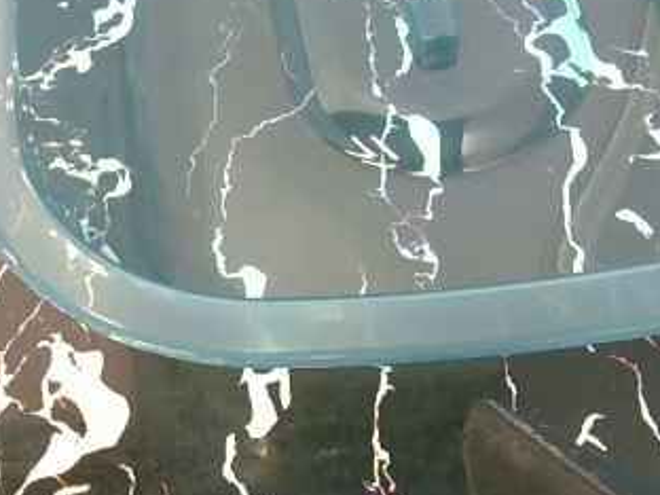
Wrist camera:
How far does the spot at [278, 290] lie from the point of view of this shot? Roughly 24.0 centimeters.
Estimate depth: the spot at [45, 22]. Roughly 30.4 centimeters.
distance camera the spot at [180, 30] Roughly 29.6 centimeters.
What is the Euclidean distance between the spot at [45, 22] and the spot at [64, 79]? Roughly 3.2 centimeters.
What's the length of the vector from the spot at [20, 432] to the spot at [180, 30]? Roughly 15.2 centimeters.
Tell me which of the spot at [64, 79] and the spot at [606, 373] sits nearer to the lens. The spot at [606, 373].
